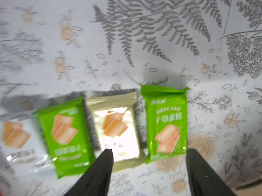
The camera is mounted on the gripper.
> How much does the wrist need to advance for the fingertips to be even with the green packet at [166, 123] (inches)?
1.6 in.
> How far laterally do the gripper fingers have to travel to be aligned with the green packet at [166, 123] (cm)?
Maybe 1.7 cm to the right.
